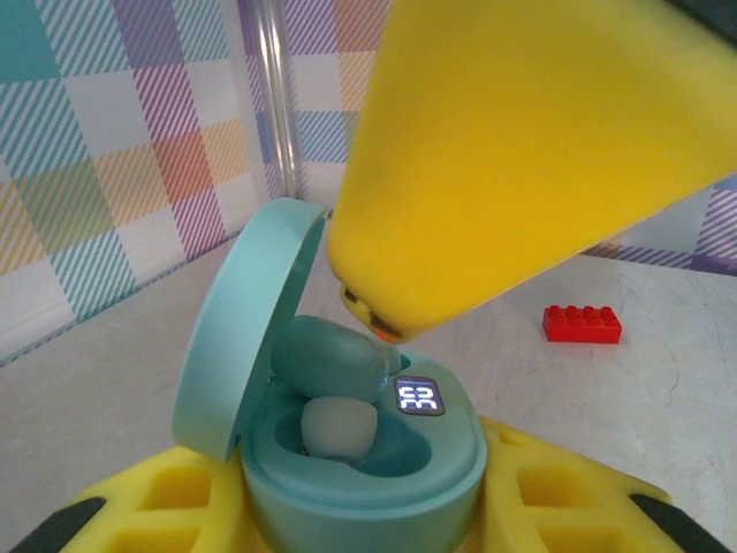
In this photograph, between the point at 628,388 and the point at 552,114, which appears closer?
the point at 552,114

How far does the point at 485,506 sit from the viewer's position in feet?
0.20

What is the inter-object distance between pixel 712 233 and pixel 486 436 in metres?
0.67

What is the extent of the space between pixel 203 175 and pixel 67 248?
0.746 feet

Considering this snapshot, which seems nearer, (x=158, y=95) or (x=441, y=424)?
(x=441, y=424)

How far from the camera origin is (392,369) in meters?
0.09

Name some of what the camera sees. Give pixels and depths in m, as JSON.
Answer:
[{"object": "mint case", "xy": [369, 484], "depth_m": 0.057}]

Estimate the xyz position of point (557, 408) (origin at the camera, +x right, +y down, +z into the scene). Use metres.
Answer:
(0.157, 0.104, 0.359)

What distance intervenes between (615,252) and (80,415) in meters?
0.68

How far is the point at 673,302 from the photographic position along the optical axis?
47.8 centimetres

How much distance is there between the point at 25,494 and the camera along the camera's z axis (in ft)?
1.05

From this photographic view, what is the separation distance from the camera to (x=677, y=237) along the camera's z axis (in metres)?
0.60

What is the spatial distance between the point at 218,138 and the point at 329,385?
0.70 metres

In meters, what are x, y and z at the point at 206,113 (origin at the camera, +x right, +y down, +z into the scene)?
(-0.232, -0.245, 0.671)

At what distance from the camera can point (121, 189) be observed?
22.33 inches

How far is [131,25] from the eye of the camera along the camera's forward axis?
0.55 metres

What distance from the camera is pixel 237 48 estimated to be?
706 millimetres

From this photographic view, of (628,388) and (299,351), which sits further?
(628,388)
